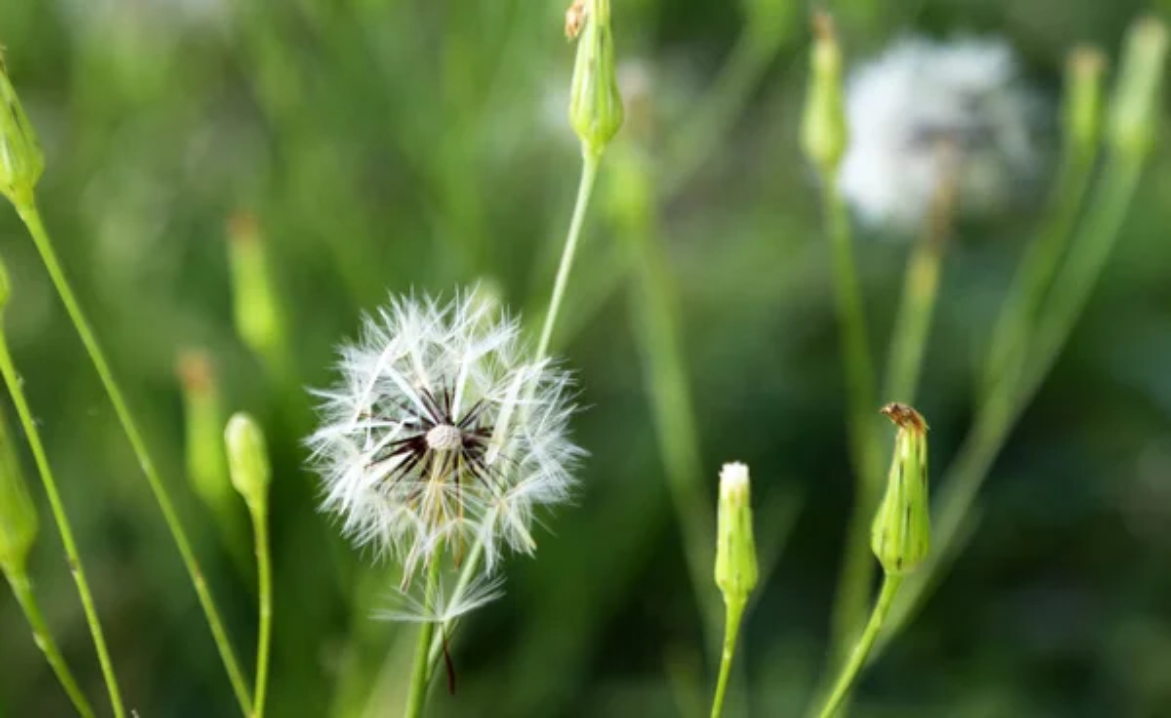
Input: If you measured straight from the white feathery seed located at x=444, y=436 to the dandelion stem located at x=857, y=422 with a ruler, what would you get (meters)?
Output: Approximately 0.112 meters.
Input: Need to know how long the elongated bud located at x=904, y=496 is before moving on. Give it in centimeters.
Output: Approximately 1.7 centimeters.
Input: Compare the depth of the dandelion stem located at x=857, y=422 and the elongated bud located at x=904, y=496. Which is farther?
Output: The dandelion stem is further.
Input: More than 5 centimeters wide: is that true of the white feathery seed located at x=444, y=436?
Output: No
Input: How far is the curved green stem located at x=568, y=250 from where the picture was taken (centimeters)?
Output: Close to 20.9 centimeters.
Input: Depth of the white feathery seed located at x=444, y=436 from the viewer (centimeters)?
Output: 22.4 centimeters or so.
